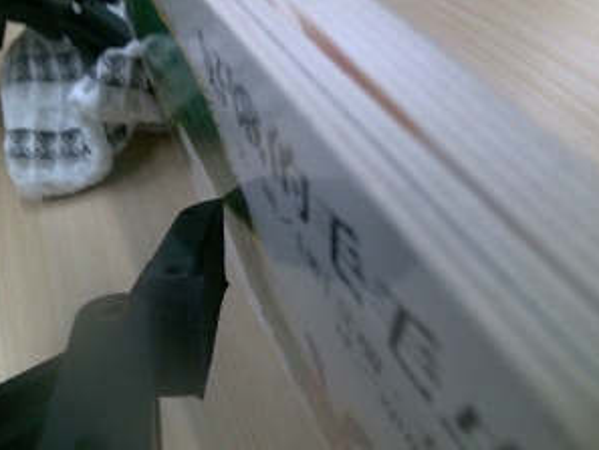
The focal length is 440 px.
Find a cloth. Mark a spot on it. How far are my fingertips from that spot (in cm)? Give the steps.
Where the fingertips would meet: pixel (309, 241), depth ≈ 11.2 cm
Cloth: pixel (79, 103), depth ≈ 17.7 cm
Ahead = object depth - fingertip depth = 17.7 - 11.2 = 6.5 cm
Right of the fingertips ≈ -8.8 cm
Down from the fingertips ≈ -5.1 cm
Total distance = √(ahead² + right² + down²) = √(6.5² + (-8.8)² + (-5.1)²) = 12.1 cm
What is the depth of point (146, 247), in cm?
18.1
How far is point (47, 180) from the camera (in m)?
0.20
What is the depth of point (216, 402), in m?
0.14
